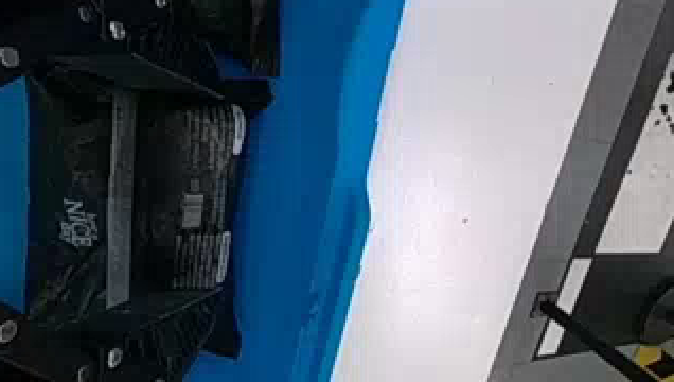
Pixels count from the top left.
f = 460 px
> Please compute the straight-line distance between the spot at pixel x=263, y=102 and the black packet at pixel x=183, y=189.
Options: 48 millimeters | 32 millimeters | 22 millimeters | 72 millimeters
48 millimeters
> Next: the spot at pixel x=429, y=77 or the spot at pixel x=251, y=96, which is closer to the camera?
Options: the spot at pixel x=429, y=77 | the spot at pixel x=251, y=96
the spot at pixel x=251, y=96
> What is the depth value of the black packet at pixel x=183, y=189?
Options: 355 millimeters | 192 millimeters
192 millimeters
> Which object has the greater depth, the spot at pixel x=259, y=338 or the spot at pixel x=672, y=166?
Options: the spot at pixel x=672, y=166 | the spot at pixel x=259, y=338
the spot at pixel x=672, y=166
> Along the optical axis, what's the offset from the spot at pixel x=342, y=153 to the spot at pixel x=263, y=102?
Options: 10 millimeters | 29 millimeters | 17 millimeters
29 millimeters
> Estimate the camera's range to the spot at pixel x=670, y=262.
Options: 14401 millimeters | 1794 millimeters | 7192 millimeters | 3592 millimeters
1794 millimeters
